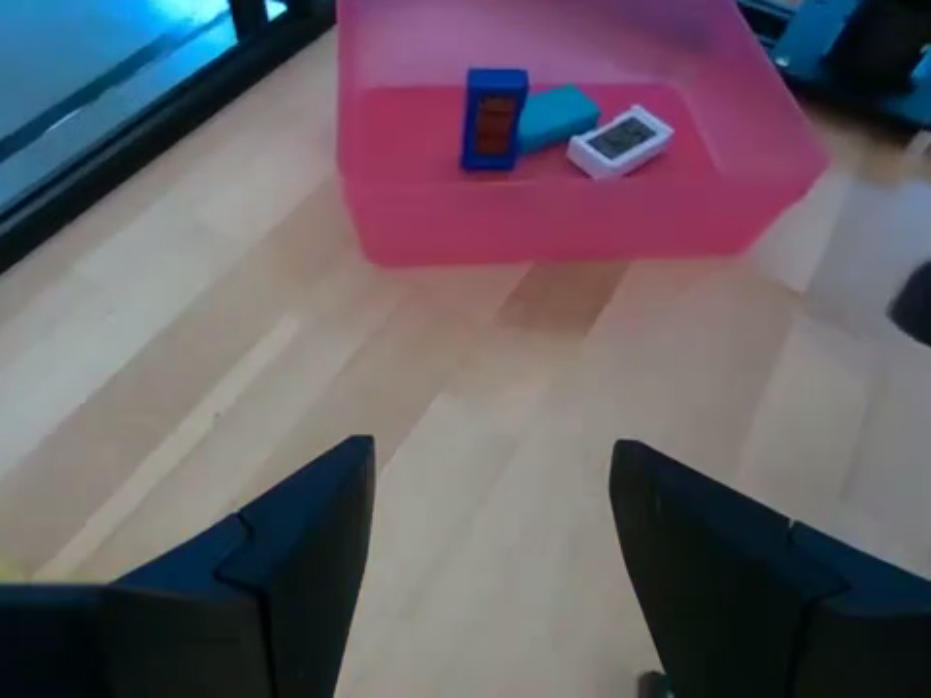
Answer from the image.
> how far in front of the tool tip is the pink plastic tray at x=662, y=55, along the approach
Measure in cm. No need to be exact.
roughly 40 centimeters
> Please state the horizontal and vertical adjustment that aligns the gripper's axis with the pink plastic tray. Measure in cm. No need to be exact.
15 centimeters right and 11 centimeters up
